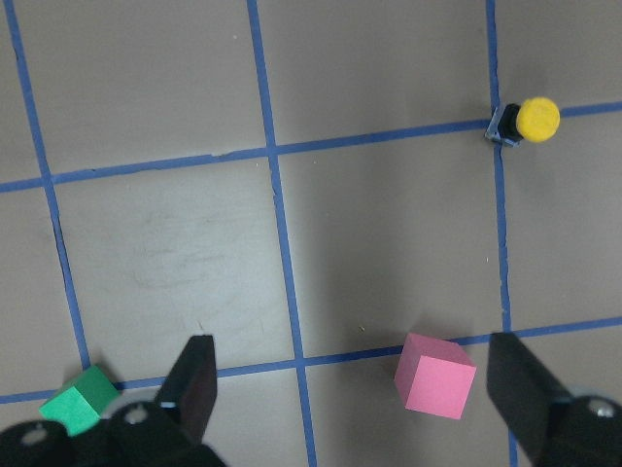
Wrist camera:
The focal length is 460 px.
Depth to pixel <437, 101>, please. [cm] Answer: ~47cm
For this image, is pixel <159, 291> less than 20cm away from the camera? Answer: no
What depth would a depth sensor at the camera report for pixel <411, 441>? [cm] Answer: ~53cm
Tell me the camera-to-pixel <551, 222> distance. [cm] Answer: ~49cm
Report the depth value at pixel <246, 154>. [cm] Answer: ~47cm
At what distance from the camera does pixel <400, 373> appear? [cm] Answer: ~50cm
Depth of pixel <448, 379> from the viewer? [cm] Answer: ~45cm
